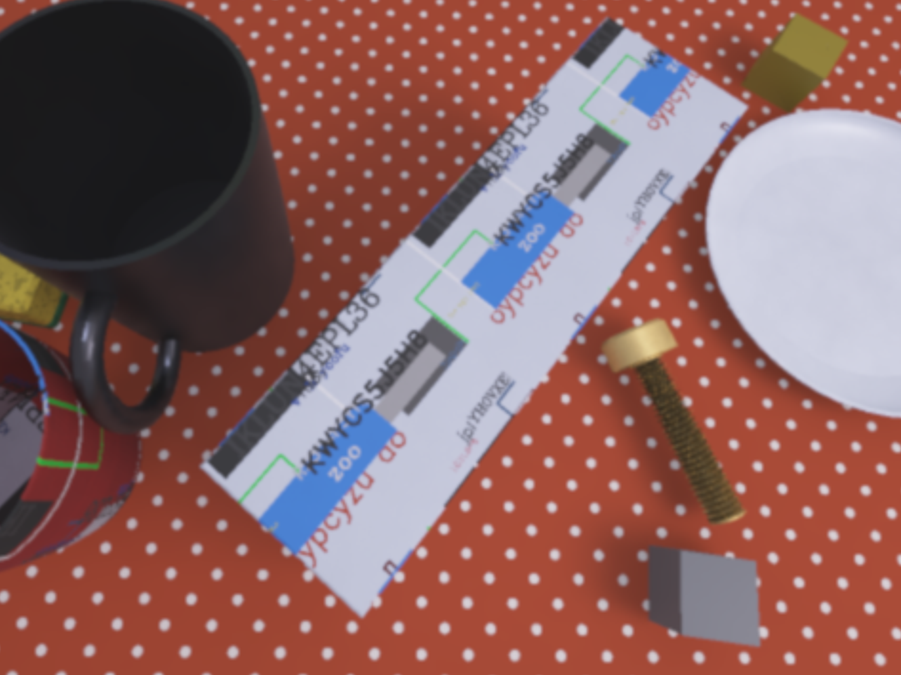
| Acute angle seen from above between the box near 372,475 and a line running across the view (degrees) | 52 |
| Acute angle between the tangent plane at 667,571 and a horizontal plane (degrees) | 90 |
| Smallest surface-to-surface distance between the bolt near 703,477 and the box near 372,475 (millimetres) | 20 |
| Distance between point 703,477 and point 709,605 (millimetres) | 49 |
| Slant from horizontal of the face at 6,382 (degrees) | 82 |
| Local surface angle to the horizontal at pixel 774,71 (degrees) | 90 |
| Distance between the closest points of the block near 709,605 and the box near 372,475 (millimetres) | 87 |
